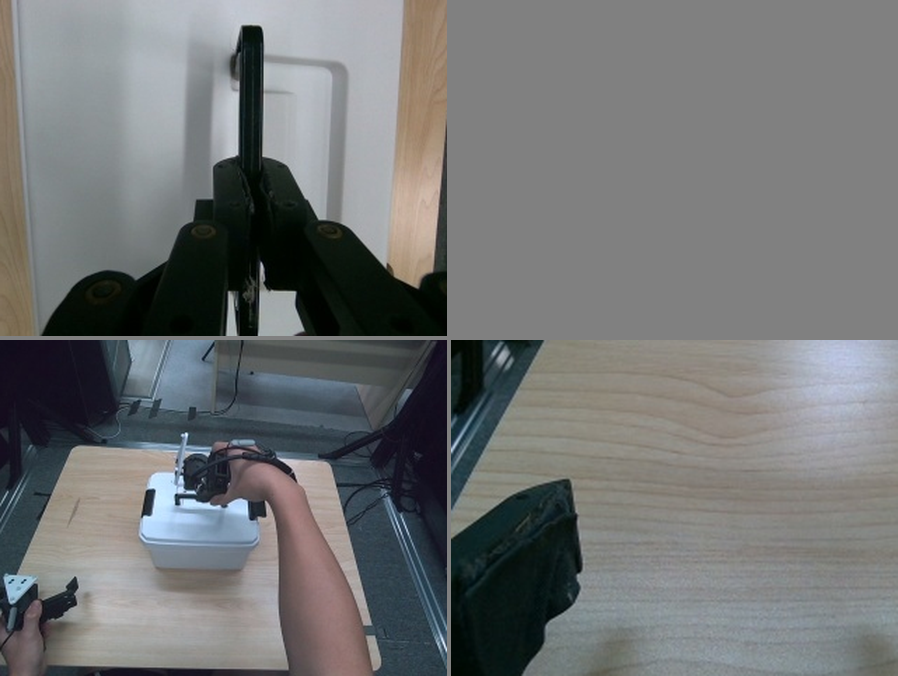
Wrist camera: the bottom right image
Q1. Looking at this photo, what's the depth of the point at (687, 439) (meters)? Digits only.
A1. 0.157

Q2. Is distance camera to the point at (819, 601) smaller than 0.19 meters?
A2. Yes.

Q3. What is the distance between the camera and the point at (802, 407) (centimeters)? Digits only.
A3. 16.4

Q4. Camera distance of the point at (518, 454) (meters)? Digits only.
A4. 0.157

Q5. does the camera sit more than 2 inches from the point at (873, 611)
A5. Yes.

